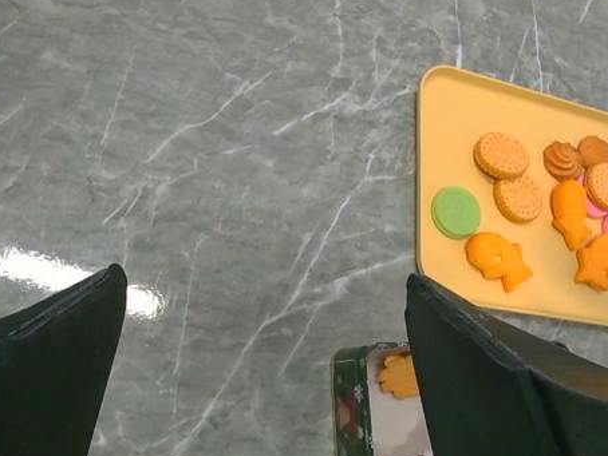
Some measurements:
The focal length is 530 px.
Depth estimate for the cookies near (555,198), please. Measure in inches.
roughly 19 inches
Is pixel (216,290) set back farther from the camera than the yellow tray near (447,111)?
no
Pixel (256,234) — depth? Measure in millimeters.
roughly 393 millimeters
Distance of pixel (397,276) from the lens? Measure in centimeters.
roughly 42 centimeters
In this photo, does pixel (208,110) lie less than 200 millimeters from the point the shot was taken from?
no
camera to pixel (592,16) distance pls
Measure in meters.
roughly 0.60 meters
